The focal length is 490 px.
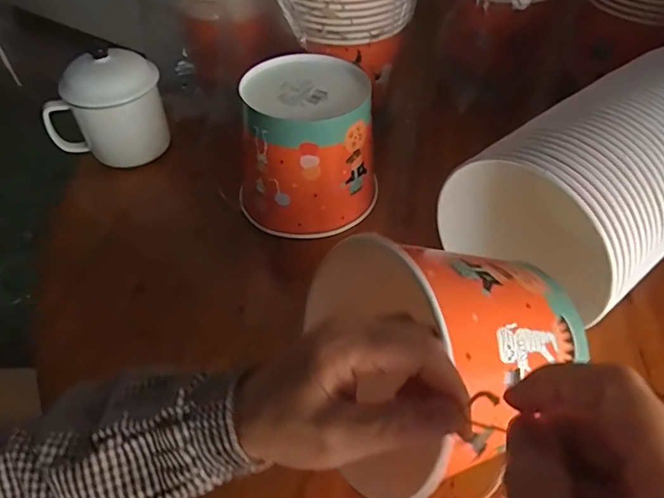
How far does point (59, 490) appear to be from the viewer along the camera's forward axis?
25.0 centimetres

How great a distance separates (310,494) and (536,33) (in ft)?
1.95

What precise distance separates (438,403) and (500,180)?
288 mm

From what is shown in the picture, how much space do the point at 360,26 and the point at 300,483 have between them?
46.2 cm

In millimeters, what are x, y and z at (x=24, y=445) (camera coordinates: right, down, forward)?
(-168, 107, 269)

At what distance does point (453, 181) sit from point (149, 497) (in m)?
0.33

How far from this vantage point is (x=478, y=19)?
0.63m

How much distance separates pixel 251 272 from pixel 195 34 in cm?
30.7

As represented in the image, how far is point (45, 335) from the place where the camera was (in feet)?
1.52

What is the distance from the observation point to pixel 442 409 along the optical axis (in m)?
0.21

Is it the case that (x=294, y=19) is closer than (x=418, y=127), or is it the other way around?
(x=294, y=19)

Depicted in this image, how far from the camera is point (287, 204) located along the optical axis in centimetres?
50.9

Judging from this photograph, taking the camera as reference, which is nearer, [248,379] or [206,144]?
[248,379]

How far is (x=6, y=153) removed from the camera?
1397 millimetres

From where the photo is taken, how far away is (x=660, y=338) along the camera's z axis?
0.45m

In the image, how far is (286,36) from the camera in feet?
2.00

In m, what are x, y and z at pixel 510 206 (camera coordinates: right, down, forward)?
(0.165, -0.039, 0.457)

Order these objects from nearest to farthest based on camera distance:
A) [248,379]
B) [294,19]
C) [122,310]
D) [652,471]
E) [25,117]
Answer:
[652,471], [248,379], [122,310], [294,19], [25,117]

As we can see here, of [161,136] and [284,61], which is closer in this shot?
[284,61]

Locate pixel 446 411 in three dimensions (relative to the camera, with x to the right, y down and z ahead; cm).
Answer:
(4.9, 6.9, 21.0)

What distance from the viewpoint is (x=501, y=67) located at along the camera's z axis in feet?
2.15

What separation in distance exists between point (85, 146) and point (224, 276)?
10.99 inches

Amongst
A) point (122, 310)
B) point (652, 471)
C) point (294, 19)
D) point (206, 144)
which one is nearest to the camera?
point (652, 471)
